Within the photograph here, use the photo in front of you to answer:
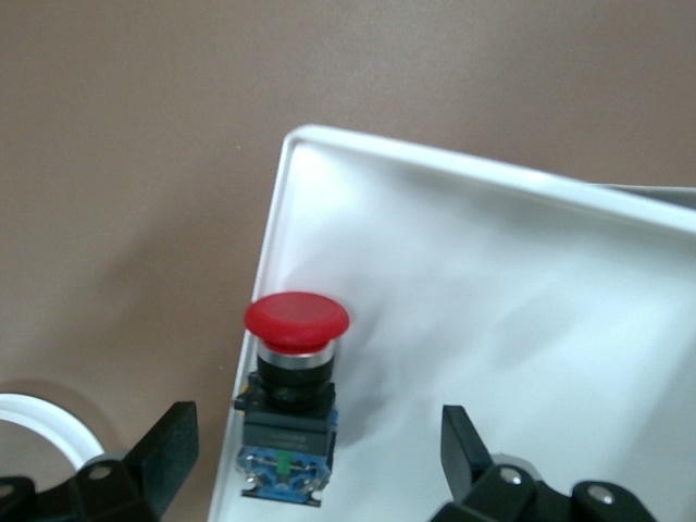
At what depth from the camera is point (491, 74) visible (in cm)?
28.7

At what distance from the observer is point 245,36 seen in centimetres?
28.9

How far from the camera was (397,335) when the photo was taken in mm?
219

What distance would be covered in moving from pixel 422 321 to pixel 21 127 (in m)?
0.325

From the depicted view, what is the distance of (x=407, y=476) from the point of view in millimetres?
238

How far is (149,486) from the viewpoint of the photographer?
0.377ft

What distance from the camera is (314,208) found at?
0.210 meters

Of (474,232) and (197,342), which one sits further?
(197,342)

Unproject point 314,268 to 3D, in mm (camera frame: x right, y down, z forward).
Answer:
(-18, 3, 215)

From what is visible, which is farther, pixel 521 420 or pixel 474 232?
pixel 521 420

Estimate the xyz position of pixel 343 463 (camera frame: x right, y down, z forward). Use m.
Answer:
(-0.004, 0.116, 0.241)

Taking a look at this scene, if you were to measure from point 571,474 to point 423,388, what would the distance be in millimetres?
96

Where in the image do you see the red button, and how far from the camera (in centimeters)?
[289, 405], 17.9 centimeters

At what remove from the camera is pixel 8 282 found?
1.115ft

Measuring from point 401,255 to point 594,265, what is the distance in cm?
9.2

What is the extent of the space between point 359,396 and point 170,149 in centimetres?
22.4

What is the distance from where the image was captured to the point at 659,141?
291 mm
